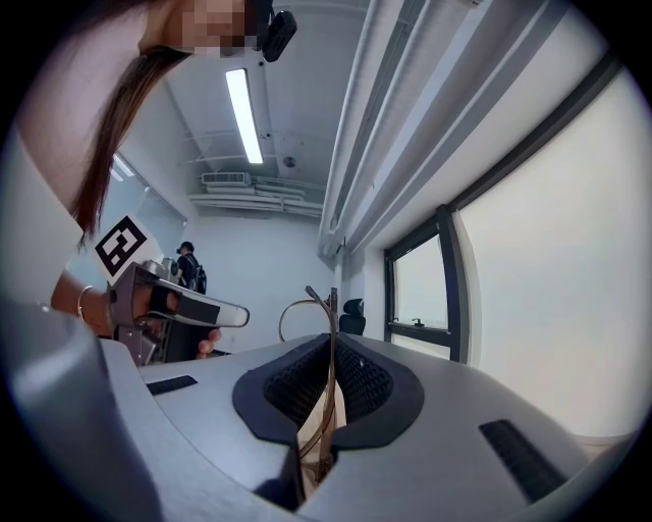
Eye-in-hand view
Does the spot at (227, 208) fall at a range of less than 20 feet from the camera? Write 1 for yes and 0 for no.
1
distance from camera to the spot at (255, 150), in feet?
The depth is 5 feet.
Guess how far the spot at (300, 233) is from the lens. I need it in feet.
I'd estimate 10 feet.
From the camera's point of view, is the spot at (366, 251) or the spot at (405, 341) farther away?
The more distant is the spot at (366, 251).
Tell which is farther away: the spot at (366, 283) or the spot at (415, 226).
It's the spot at (366, 283).
